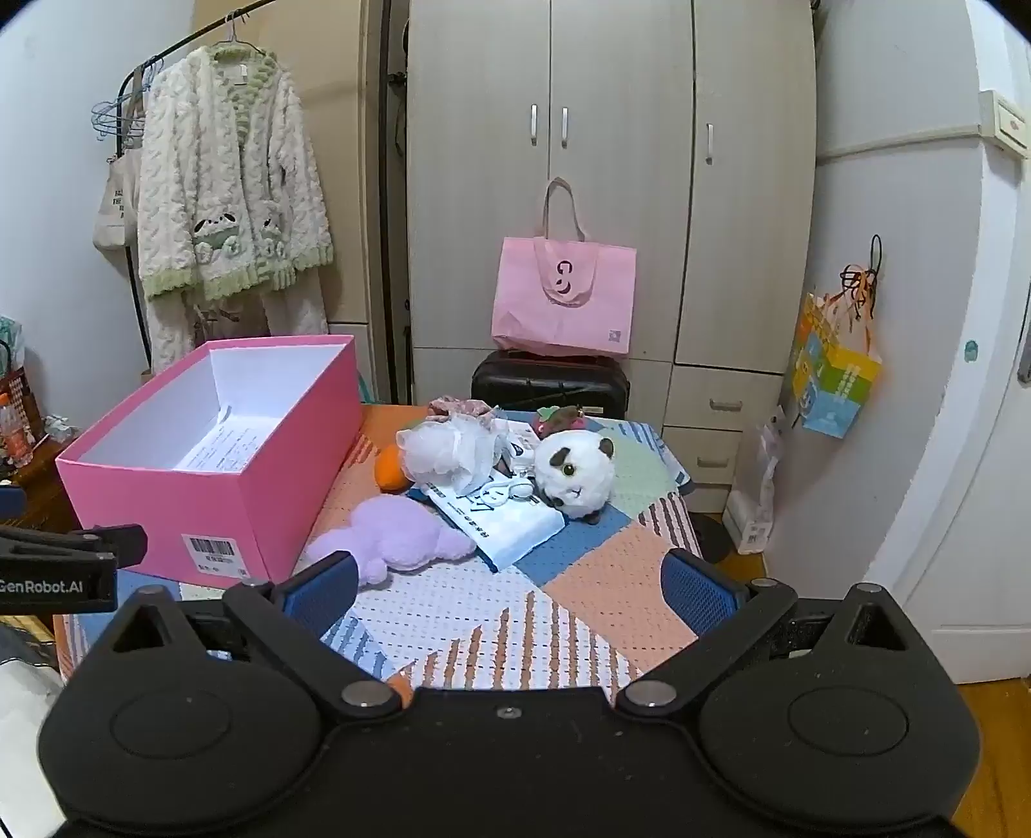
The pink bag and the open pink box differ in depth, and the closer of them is the open pink box.
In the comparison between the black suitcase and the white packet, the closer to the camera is the white packet.
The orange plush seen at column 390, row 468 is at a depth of 446 millimetres.
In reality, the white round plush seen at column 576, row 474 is 71 millimetres wide.
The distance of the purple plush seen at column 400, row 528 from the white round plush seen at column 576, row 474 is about 151 millimetres.
